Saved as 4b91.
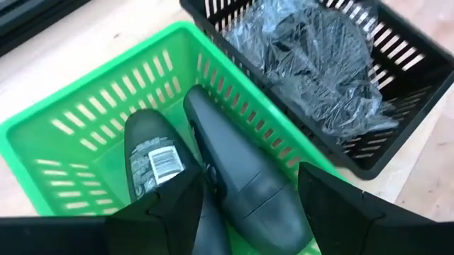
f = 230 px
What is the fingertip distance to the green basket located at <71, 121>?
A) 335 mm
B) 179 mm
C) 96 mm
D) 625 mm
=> C
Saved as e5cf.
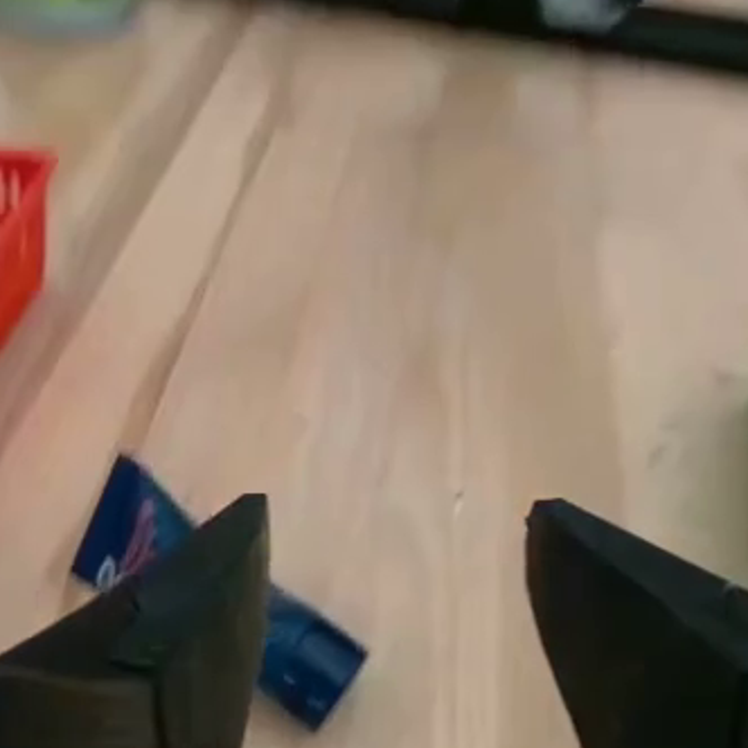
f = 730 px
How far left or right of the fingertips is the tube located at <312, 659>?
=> 13 mm to the left
